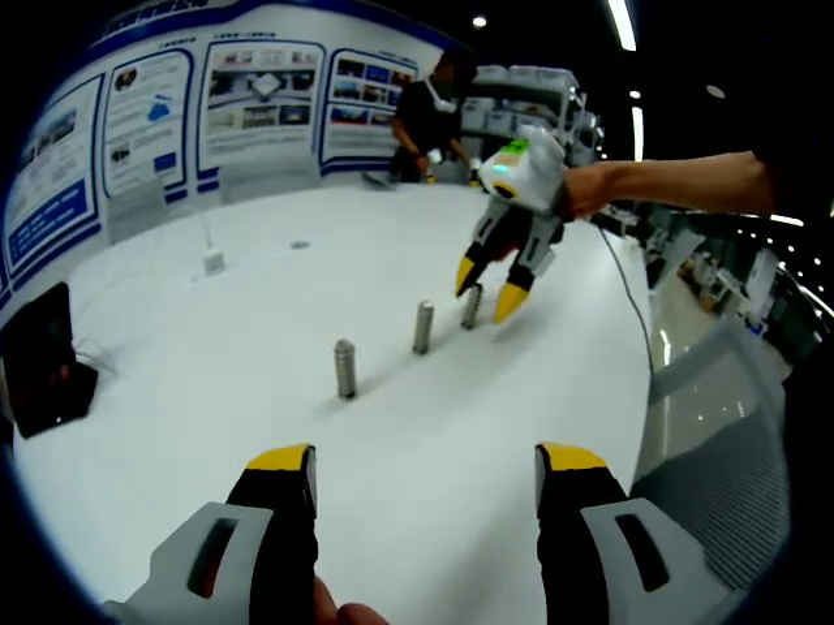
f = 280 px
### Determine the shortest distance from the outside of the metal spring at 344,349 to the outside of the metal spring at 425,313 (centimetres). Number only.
8

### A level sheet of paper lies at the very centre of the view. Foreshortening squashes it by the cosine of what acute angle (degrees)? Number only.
56

